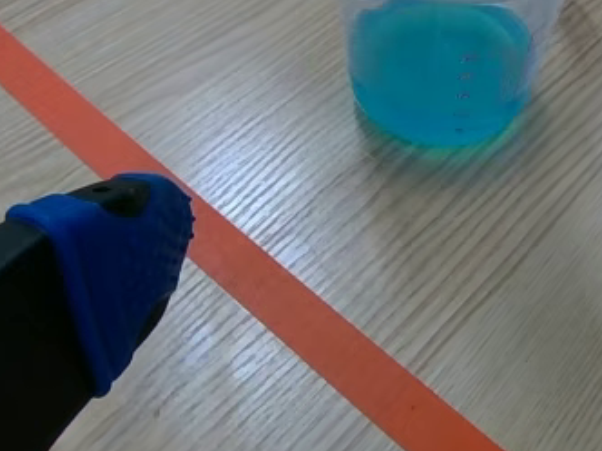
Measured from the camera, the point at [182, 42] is 33.1 cm away.
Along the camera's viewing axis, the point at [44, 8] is 35.1 cm out.
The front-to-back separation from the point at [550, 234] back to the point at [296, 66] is 6.0 cm.
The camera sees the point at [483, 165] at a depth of 27.7 cm.
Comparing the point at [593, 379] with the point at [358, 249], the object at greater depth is the point at [358, 249].
